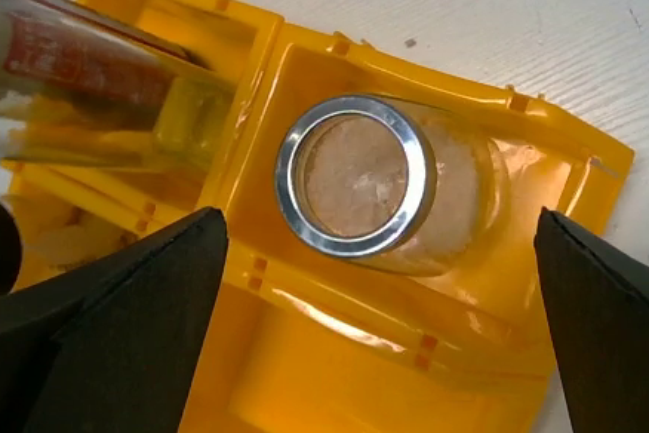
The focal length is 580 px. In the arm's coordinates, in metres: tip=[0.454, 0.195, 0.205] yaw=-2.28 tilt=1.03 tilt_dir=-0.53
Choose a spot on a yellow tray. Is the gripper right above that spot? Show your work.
Yellow tray: pixel (353, 384)
Spot straight below the gripper: (484, 227)
Offset right in the picture ≈ -0.080 m
Offset up in the picture ≈ -0.092 m
Picture right, in the arm's axes = (cos(yaw), sin(yaw)) = (cos(-2.28), sin(-2.28)) = (-0.651, -0.759)
Picture up, in the arm's axes = (-sin(yaw), cos(yaw)) = (0.759, -0.651)
Move = offset right * picture right + offset up * picture up = -0.080 * (-0.651, -0.759) + (-0.092) * (0.759, -0.651) = (-0.018, 0.121) m
New position = tip + move = (0.454, 0.195) + (-0.018, 0.121) = (0.436, 0.316) m
Length of the move = sqrt((-0.018)^2 + 0.121^2) = 0.122 m
Lined up (within 0.02 m)? 0.122 >= 0.02, so no
